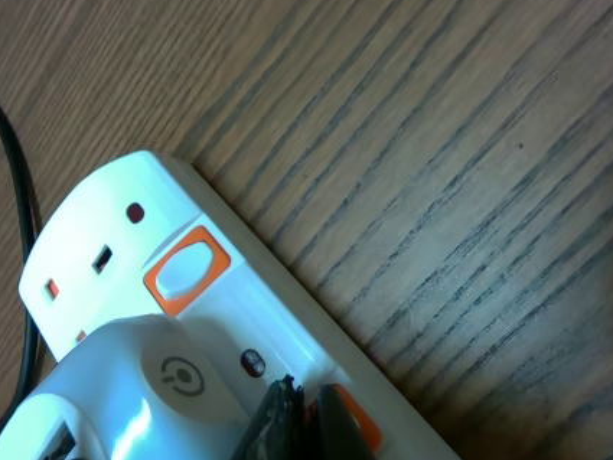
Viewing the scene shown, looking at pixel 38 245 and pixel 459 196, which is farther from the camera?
pixel 38 245

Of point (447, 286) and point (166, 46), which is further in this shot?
point (166, 46)

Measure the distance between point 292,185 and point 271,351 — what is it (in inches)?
1.96

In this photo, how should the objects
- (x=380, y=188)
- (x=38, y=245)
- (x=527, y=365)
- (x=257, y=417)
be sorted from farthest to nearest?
1. (x=38, y=245)
2. (x=380, y=188)
3. (x=527, y=365)
4. (x=257, y=417)

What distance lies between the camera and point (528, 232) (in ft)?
0.346

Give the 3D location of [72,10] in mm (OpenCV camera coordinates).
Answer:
(-96, -90, 193)

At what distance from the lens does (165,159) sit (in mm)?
139

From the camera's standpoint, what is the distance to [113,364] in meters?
0.085

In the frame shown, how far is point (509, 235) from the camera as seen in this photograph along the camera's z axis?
0.352 feet

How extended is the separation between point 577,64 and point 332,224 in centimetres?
6.9

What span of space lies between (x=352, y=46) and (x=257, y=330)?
0.268 ft

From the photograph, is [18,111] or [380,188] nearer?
[380,188]

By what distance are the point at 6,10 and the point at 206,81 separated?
0.133m

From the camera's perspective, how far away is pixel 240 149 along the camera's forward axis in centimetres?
14.6

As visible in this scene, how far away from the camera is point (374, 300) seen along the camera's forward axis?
121 millimetres

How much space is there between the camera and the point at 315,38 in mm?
137

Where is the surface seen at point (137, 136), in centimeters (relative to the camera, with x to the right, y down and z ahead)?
(-6.0, -3.4, 16.8)

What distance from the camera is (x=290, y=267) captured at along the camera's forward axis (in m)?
0.134

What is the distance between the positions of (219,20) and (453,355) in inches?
4.95

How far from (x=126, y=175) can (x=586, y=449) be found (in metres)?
0.133

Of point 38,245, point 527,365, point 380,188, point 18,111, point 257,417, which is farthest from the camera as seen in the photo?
point 18,111

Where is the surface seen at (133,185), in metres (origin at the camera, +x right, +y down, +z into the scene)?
(-0.049, -0.013, 0.133)

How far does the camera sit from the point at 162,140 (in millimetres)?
162
